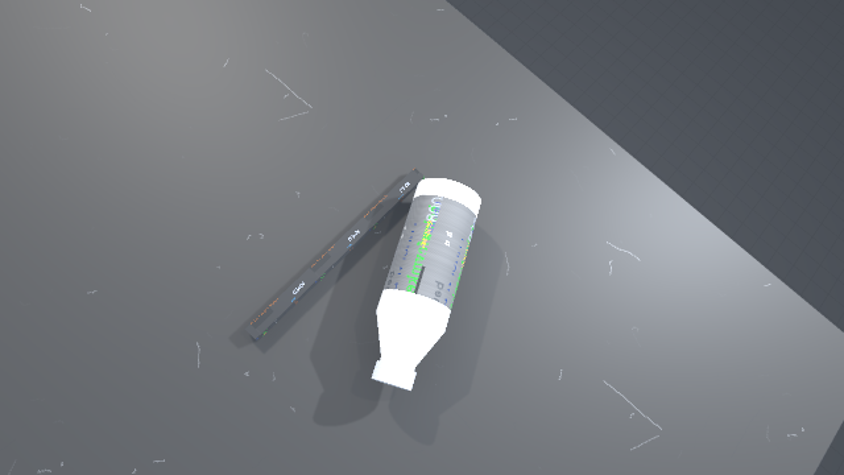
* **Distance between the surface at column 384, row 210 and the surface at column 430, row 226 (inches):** 2.4 in
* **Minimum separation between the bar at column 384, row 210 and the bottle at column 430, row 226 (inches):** 0.3 in
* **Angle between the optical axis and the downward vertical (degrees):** 19°
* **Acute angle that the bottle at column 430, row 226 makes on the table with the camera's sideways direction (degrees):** 73°
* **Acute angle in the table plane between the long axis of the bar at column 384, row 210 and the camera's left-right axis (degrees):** 48°
